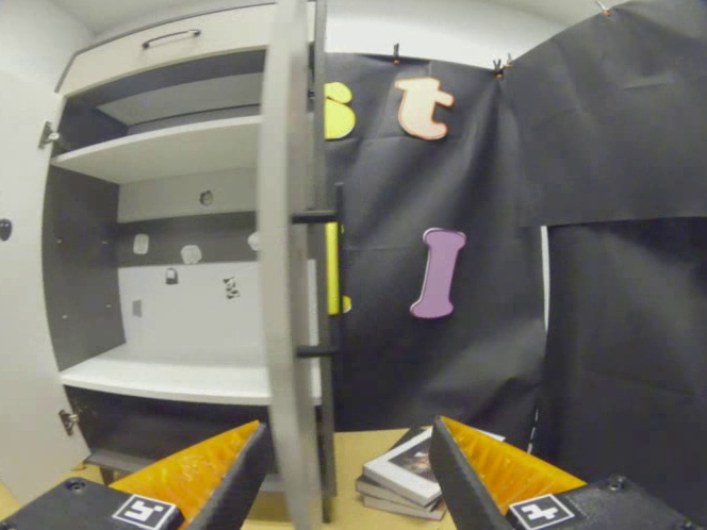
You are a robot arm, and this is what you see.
What's the z-distance of the spot at pixel (131, 185) from the camera? [cm]
approx. 65.5 cm
I need to know if the spot at pixel (559, 300) is closer than 130 cm to the camera. True or false?
true
please estimate depth for the spot at pixel (191, 406)
[cm]
approx. 69.0 cm
